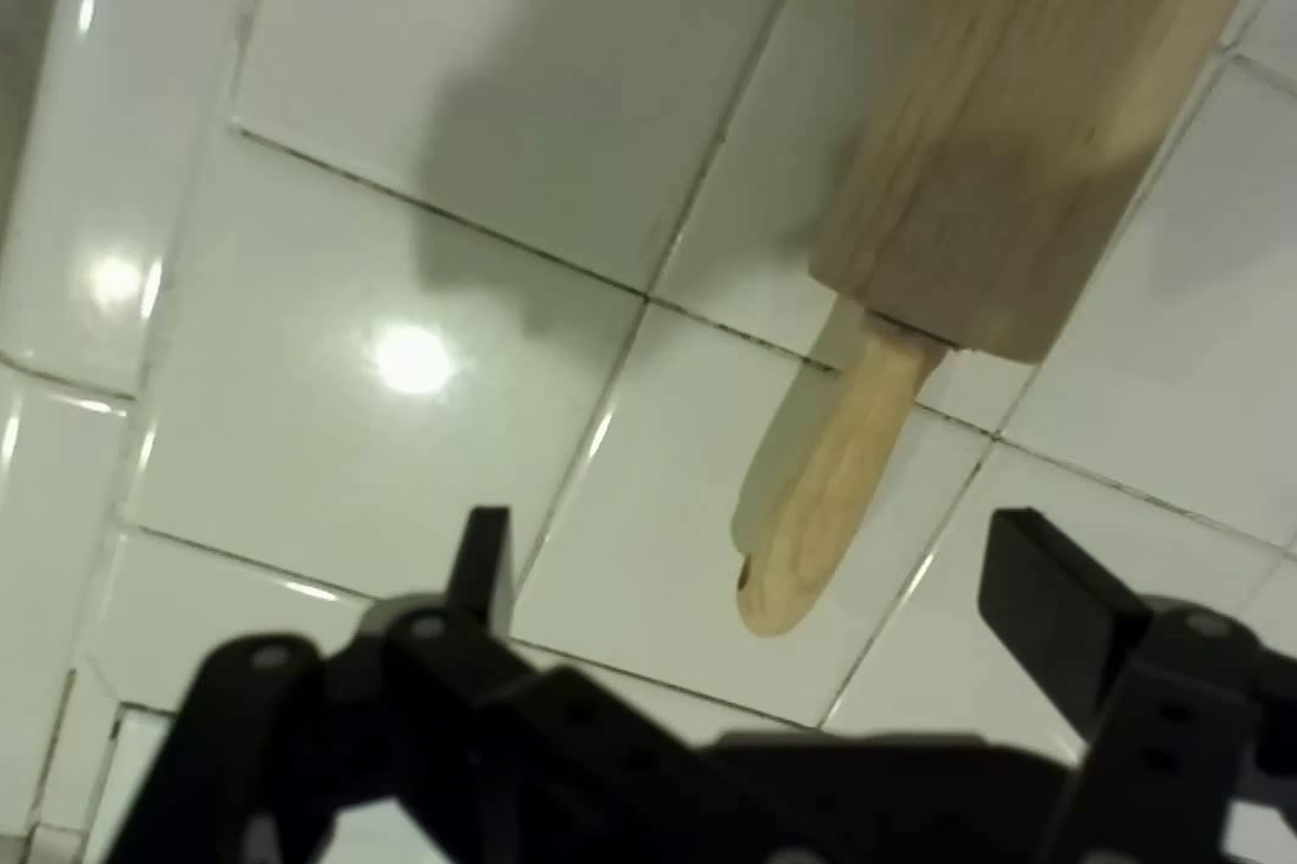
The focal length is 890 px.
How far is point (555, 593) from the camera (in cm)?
26.2
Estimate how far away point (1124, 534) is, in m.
0.272
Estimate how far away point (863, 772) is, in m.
0.091
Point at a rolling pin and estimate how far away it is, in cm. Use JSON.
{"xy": [1021, 119], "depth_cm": 17.0}
